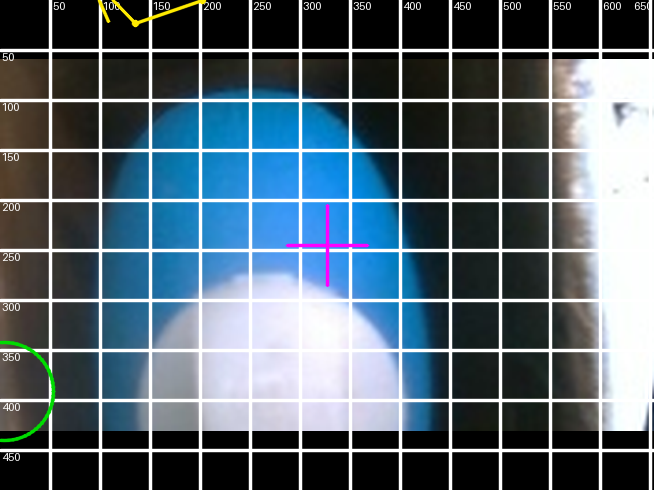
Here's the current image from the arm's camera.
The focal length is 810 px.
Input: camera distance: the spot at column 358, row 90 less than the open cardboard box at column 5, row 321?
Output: nope
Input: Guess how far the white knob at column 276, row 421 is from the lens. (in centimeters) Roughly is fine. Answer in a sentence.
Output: The camera is 9 cm from the white knob at column 276, row 421.
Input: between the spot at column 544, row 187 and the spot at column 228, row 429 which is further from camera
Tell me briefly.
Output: the spot at column 544, row 187
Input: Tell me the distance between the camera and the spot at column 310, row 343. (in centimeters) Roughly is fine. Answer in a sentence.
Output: The depth is 9 cm.
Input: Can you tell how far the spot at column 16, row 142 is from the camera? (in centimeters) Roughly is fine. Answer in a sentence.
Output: The spot at column 16, row 142 sits about 16 cm away.
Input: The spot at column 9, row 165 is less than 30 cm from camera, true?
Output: yep
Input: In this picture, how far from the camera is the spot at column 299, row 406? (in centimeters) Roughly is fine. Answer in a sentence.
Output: The camera is 9 cm from the spot at column 299, row 406.
